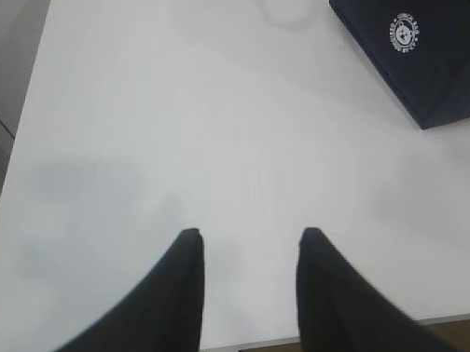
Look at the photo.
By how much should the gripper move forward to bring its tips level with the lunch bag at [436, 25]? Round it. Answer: About 0.28 m.
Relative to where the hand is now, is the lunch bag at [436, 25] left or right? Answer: Right.
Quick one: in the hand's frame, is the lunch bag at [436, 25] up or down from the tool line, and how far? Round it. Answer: Up 0.03 m.
